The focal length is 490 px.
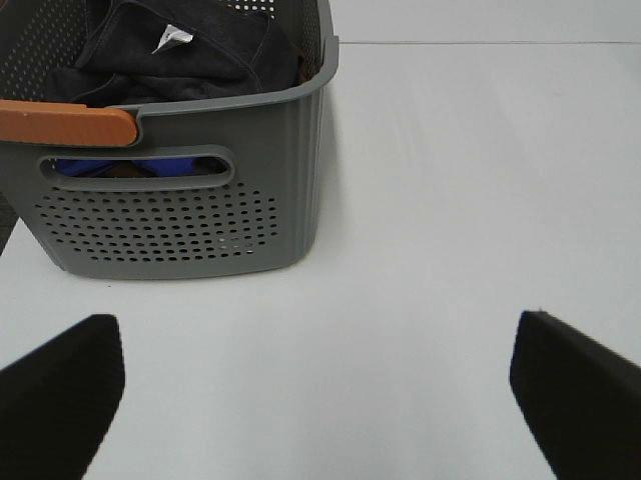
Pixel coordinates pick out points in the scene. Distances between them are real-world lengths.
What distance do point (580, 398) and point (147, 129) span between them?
261mm

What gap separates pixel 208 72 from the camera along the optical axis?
0.460 m

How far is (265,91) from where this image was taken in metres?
0.488

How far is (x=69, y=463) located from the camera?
0.096 meters

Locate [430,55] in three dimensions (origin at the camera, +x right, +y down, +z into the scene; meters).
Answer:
(0.153, -0.224, 0.683)

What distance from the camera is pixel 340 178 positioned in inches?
20.53

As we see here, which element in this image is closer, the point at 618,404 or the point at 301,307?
the point at 618,404

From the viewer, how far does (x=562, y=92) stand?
629 mm

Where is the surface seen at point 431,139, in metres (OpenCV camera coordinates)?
(0.128, -0.090, 0.566)

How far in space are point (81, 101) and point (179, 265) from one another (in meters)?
0.181

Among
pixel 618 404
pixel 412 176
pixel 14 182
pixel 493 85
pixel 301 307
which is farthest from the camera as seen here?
pixel 493 85

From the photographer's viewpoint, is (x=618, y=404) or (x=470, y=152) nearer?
(x=618, y=404)

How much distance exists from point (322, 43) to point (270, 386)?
0.840 feet

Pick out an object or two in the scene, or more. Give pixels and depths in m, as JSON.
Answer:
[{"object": "basket", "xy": [181, 220], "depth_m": 0.368}, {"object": "towel", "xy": [190, 49], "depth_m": 0.455}]

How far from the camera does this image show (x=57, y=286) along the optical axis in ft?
1.402

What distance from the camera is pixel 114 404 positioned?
0.379 feet

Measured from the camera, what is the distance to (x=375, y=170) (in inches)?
20.89

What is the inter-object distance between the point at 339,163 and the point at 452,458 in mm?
305
